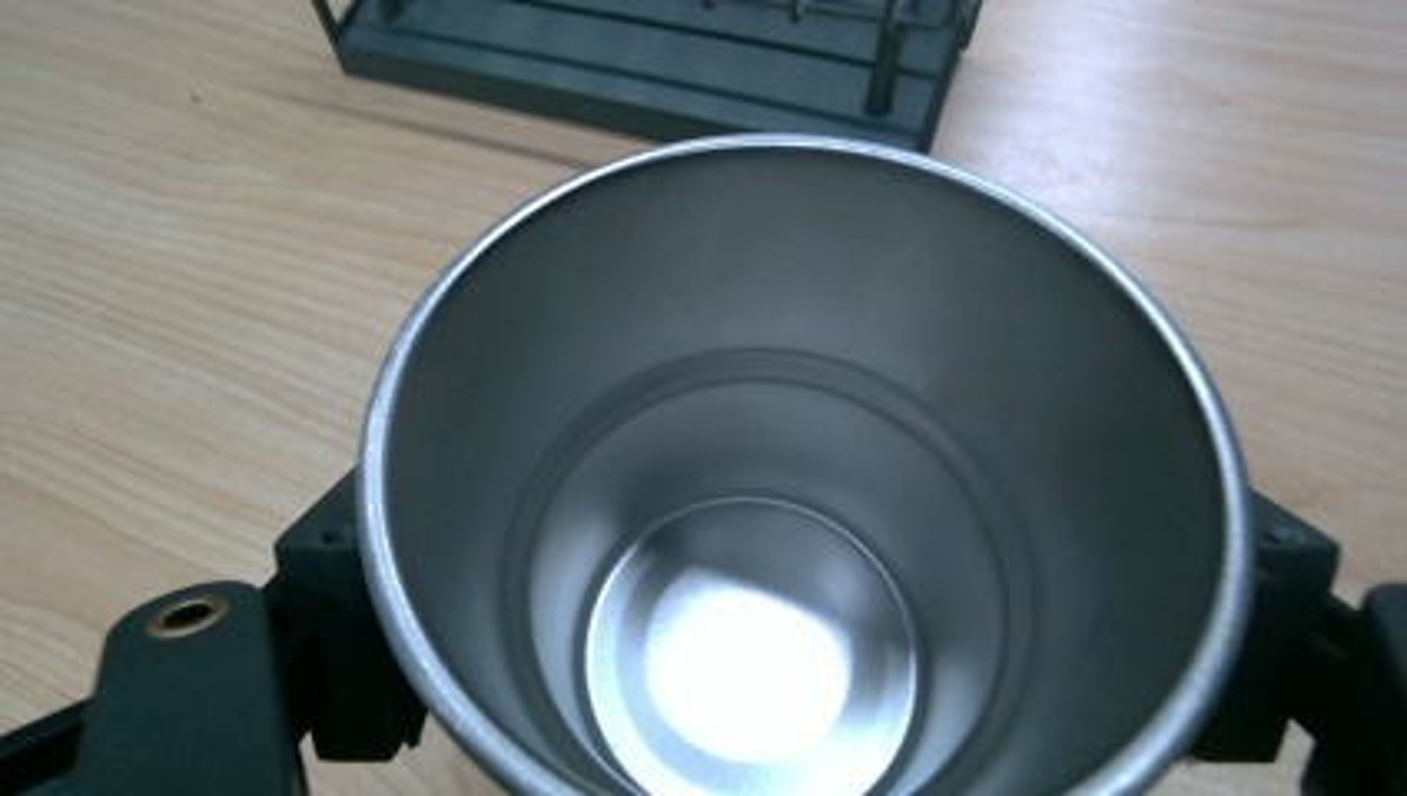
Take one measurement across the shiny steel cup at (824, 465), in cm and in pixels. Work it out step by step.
Real size ≈ 6.6 cm
Endpoints: (363, 462), (1239, 468)
Size in the image = √((1239 − 363)² + (468 − 462)²) = 876 px
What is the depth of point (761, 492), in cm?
11.4
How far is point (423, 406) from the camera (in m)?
0.064
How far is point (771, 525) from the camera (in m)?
0.116
